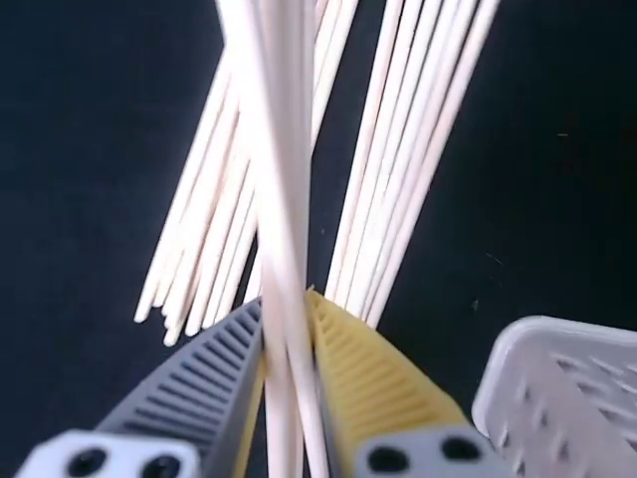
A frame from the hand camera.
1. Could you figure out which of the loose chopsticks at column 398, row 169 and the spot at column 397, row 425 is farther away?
The loose chopsticks at column 398, row 169
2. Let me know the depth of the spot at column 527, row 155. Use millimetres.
Around 184 mm
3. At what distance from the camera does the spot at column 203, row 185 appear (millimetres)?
Around 188 mm
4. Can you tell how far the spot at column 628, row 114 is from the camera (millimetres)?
Around 177 mm
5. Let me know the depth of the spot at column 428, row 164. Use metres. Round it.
Around 0.18 m
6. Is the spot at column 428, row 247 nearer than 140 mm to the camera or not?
Nope
